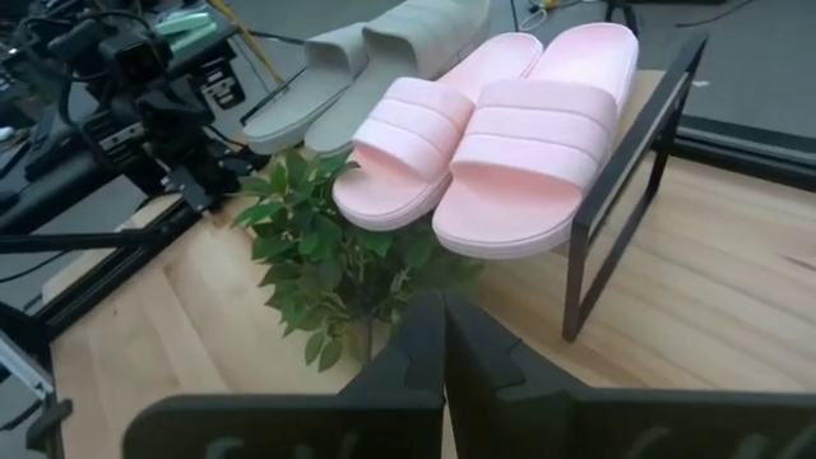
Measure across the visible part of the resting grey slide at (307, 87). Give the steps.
Real size ≈ 19.3 cm
Endpoints: (255, 151), (361, 23)
Size in the image = sqrt((361 - 255)^2 + (151 - 23)^2) = 166 px
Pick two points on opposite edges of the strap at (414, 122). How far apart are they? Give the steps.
Real size ≈ 7.0 cm
Endpoints: (396, 160), (434, 83)
Size in the image = sqrt((434 - 396)^2 + (160 - 83)^2) = 86 px
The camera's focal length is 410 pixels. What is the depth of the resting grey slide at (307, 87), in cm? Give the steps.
Depth = focal length * real size / size in the image = 410 * 19.3 / 166 = 47.7 cm
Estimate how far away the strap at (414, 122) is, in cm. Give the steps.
Depth = focal length * real size / size in the image = 410 * 7.0 / 86 = 33.4 cm
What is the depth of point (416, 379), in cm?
6.1
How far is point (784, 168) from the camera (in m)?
0.389
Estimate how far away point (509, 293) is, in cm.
42.4
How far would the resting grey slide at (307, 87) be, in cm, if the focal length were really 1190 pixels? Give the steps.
Depth = focal length * real size / size in the image = 1190 * 19.3 / 166 = 138.4 cm
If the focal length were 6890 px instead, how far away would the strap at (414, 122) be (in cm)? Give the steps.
Depth = focal length * real size / size in the image = 6890 * 7.0 / 86 = 560.8 cm
